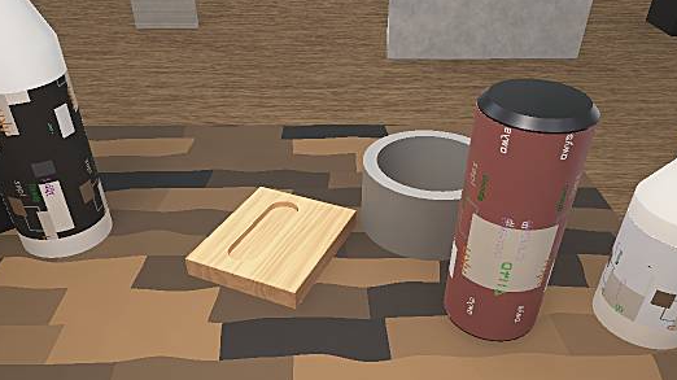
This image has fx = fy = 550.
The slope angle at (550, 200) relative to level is 90 deg.
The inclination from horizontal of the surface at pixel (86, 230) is 89 deg.
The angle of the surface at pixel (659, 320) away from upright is 0 deg.
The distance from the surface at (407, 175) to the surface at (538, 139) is 0.195 m.
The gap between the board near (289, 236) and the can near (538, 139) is 0.079 m.
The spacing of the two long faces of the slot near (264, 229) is 0.022 m.
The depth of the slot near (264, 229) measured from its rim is 0.005 m.
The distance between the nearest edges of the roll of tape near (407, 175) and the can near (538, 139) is 0.025 m.
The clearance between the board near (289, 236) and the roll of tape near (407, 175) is 0.005 m.
